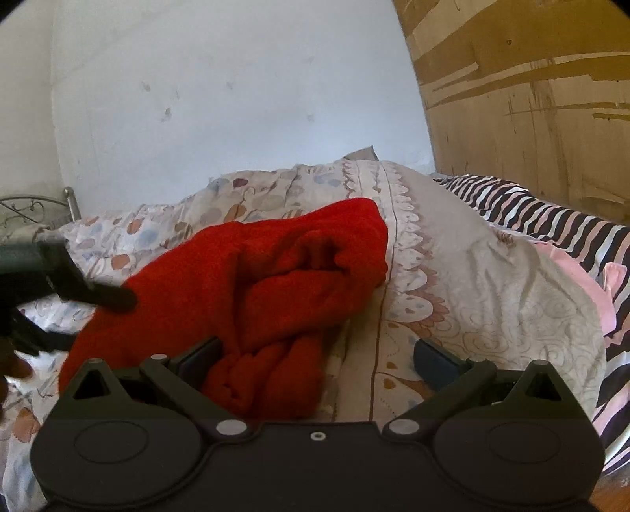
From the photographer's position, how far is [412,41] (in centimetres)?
112.2

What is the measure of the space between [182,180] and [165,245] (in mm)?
1103

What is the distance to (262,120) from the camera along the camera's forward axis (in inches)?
54.91

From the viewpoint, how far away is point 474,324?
0.525 ft

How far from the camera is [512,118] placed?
0.668m

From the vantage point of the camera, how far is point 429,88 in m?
1.182

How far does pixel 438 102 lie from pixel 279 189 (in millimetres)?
1014

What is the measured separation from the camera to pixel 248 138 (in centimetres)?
143.1

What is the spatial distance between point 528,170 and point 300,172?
69.2 centimetres

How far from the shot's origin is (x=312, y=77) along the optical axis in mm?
1305

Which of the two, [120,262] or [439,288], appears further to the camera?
[120,262]

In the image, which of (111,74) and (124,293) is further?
(111,74)

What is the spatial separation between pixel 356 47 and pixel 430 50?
1.417 feet

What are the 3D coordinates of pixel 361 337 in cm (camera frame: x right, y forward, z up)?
(2.6, 17.6, -4.0)

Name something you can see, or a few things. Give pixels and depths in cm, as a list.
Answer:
- wooden panel (532,118): 57.8 cm
- white wall (236,99): 134.4 cm

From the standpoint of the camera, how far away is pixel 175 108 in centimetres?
134.2

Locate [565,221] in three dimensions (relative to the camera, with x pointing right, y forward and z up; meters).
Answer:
(0.363, 0.316, 0.075)

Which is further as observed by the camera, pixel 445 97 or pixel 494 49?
pixel 445 97
